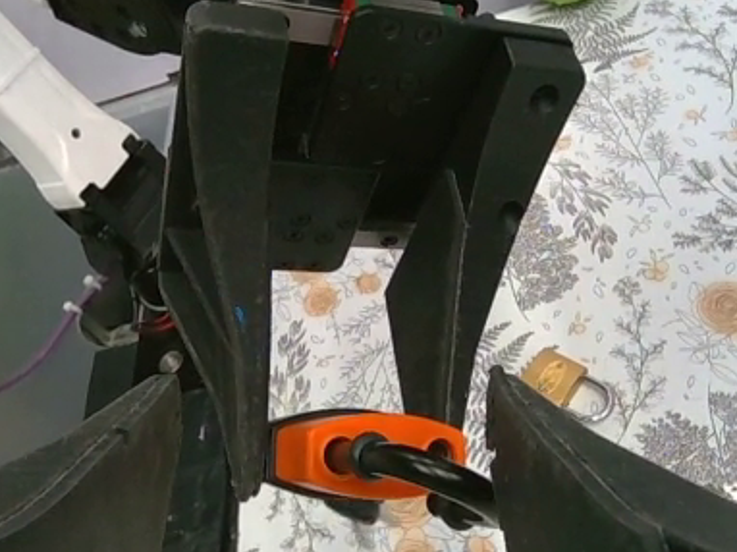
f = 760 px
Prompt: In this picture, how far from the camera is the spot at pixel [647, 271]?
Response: 0.520 meters

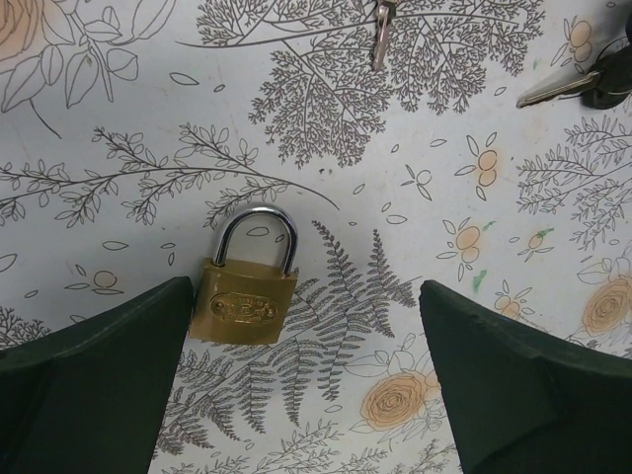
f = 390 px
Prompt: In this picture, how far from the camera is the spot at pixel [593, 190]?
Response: 0.194 meters

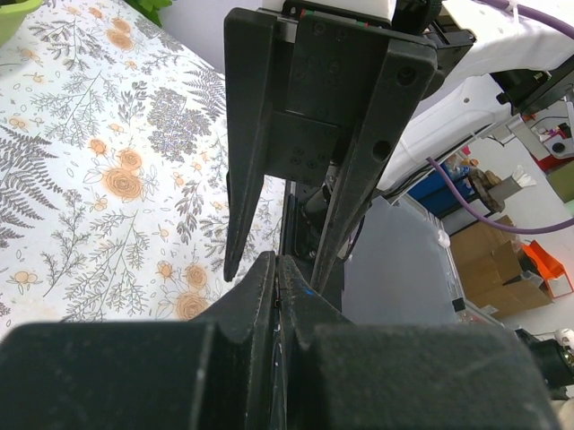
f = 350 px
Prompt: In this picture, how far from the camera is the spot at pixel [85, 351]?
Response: 0.033 meters

